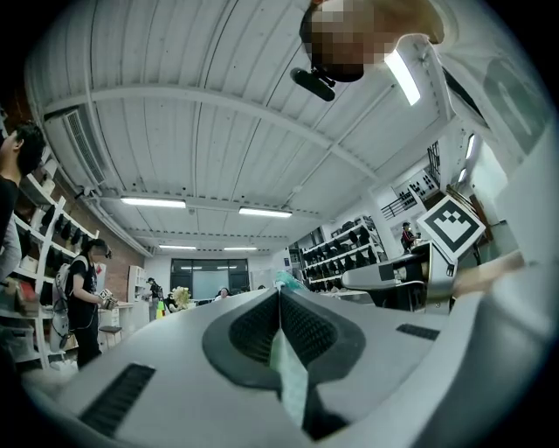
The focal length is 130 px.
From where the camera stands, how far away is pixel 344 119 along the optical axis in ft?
4.913

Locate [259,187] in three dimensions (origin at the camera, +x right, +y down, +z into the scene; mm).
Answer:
(-378, -758, 2637)

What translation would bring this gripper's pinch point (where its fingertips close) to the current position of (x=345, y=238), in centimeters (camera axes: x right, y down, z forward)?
(152.3, 26.1, 271.0)

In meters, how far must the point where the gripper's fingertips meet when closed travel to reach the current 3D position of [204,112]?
1.980

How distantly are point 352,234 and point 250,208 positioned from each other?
217.4 cm

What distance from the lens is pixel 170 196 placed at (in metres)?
2.218

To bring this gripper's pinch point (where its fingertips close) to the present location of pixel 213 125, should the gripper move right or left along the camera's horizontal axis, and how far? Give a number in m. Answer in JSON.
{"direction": "left", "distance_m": 0.839}

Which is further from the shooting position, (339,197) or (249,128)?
(339,197)

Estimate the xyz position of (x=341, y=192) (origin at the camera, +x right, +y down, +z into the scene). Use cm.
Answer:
(163.3, -85.0, 320.3)

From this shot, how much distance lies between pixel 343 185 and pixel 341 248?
1528 millimetres

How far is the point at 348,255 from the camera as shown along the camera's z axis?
8.505 ft

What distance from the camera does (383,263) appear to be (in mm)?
140

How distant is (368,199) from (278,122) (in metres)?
2.682

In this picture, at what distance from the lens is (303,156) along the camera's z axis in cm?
208.0

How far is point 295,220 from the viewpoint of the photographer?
421.6 cm

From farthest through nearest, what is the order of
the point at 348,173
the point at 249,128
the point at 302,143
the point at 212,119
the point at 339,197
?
the point at 339,197
the point at 348,173
the point at 302,143
the point at 249,128
the point at 212,119

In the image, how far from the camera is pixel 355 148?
1.984 m

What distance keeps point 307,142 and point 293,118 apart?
0.460 metres

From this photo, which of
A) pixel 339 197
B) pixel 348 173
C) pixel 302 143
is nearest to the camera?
pixel 302 143

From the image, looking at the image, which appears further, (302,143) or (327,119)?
(302,143)

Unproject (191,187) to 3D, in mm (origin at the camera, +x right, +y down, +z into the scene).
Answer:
(-1663, -712, 2232)

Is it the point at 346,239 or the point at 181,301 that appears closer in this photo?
the point at 181,301

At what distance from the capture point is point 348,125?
1.590 meters

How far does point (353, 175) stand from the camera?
8.738ft

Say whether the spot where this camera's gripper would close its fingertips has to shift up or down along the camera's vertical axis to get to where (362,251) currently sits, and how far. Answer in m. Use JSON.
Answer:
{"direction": "down", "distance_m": 0.489}

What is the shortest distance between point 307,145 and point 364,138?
1.035m

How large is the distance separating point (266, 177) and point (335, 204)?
2349mm
